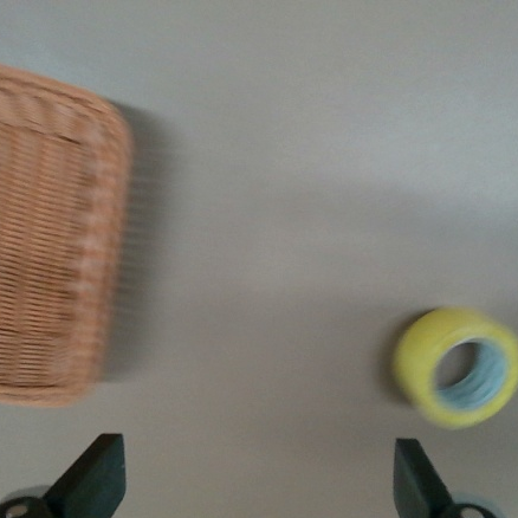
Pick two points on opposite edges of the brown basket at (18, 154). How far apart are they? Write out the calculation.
True span ≈ 24.6 cm
Edges: (18, 71), (18, 402)
Apparent span = 402 - 71 = 331 px
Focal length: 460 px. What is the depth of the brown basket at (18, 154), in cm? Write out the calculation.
Depth = focal length · true span / apparent span = 460 · 24.6 / 331 = 34.2 cm
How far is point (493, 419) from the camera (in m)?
0.524
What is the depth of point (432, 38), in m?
0.397
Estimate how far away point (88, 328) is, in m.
0.354
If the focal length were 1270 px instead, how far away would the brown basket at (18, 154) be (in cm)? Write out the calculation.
Depth = focal length · true span / apparent span = 1270 · 24.6 / 331 = 94.4 cm
